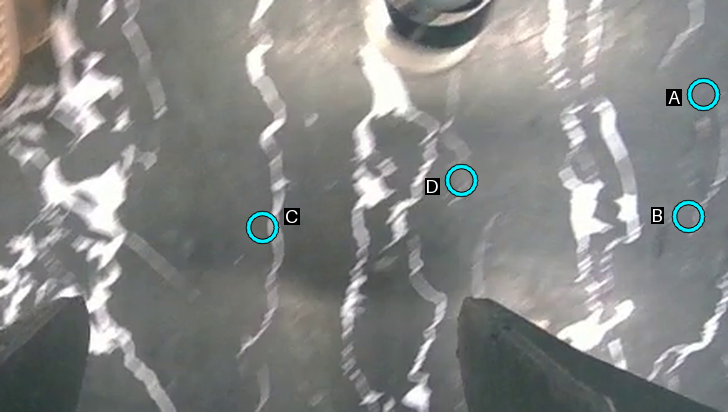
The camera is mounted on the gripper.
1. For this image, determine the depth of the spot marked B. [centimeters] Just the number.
23.1
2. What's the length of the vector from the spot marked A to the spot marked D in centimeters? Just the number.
7.4
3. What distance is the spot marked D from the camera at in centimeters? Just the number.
22.9
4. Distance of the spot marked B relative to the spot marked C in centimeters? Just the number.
13.0
